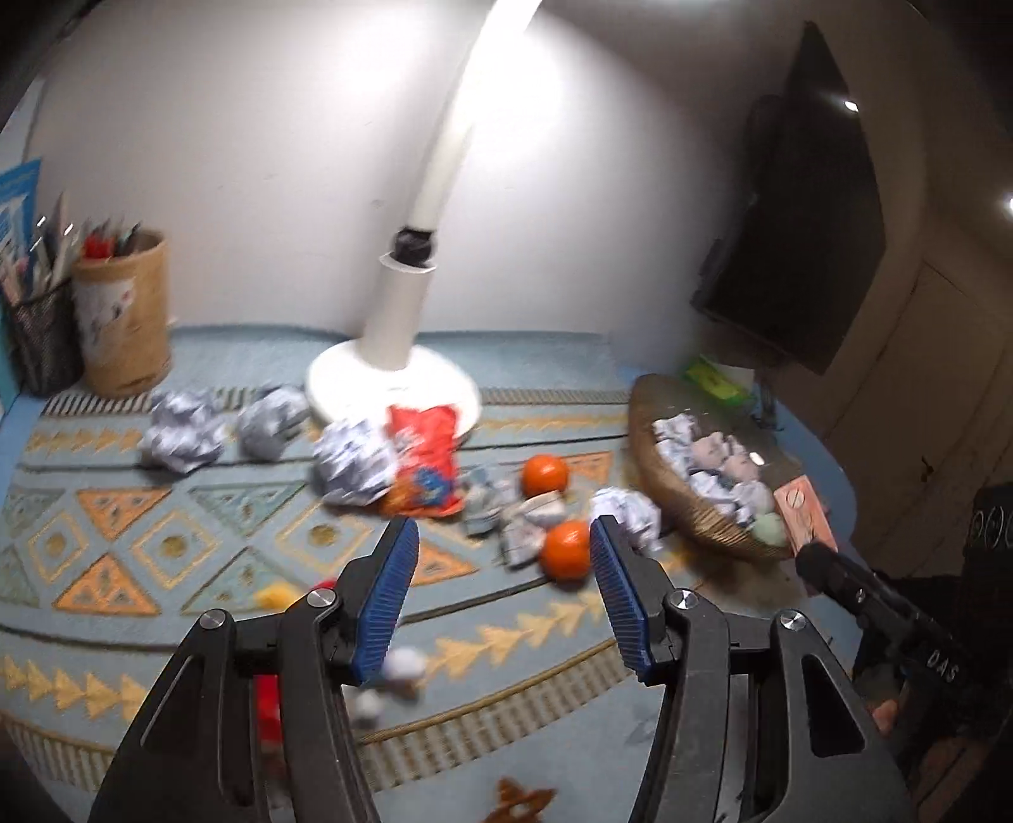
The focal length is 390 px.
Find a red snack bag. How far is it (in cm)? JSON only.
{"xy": [423, 490], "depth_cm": 25.2}
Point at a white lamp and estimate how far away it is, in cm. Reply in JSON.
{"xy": [378, 370], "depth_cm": 34.3}
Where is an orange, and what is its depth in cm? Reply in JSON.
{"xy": [564, 555], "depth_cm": 24.1}
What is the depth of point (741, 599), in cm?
29.2
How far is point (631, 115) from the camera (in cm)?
33.2
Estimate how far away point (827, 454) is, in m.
0.538
